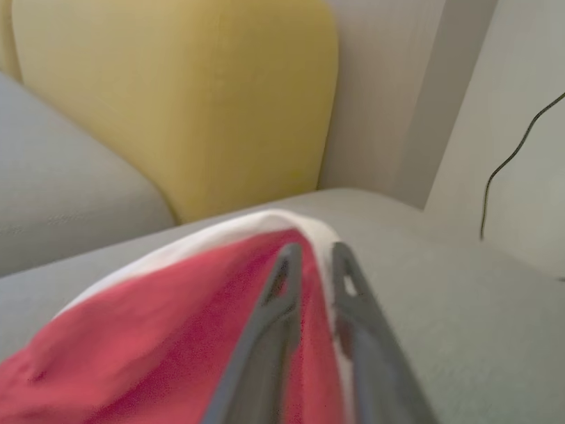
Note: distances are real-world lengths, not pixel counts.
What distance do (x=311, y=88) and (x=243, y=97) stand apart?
0.148 meters

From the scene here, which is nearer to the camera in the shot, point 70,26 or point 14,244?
point 14,244

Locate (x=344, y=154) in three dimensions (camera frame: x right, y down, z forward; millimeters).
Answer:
(132, -122, 719)

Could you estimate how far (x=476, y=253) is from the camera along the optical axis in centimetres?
42.8

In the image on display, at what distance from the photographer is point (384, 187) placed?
674 millimetres

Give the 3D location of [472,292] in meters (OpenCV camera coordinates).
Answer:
(0.205, 0.087, 0.345)

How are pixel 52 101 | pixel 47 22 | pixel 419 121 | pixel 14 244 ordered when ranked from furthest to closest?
pixel 52 101, pixel 47 22, pixel 419 121, pixel 14 244

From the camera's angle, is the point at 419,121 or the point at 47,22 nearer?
the point at 419,121

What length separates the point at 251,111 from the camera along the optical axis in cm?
54.8

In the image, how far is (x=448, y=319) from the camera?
0.989ft

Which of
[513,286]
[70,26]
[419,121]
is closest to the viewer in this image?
[513,286]

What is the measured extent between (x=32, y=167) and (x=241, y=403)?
594mm

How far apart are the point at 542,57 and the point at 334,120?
422mm

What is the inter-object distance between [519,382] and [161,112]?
589 millimetres

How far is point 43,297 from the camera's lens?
0.280 m

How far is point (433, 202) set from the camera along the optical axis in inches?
32.53

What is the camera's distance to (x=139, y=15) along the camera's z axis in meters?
0.572

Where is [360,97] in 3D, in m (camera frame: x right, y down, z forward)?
(0.154, -0.225, 0.661)

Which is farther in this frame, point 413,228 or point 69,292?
point 413,228

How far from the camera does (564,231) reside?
2.047 ft

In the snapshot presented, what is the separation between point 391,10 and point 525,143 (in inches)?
15.00

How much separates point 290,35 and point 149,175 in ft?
1.142

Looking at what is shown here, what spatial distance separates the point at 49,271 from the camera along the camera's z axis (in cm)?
31.7
